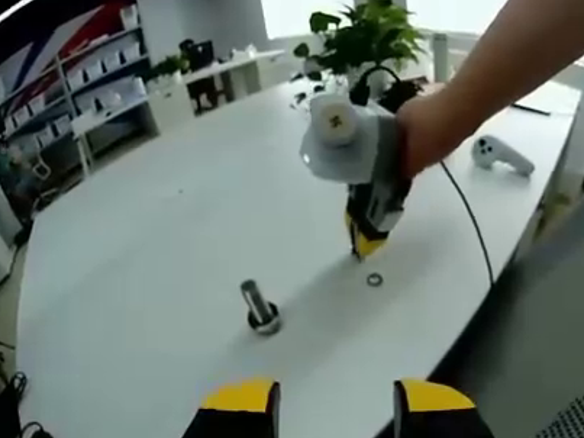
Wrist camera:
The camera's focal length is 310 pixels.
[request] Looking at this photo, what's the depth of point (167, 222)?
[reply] approximately 563 millimeters
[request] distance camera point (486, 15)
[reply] approximately 1662 millimeters
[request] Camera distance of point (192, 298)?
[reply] approximately 392 millimeters
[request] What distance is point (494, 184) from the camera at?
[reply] approximately 461 millimeters
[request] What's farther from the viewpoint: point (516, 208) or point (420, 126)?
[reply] point (516, 208)
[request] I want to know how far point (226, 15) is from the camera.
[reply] approximately 4341 millimeters
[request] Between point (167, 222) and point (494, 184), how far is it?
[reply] approximately 614 millimeters
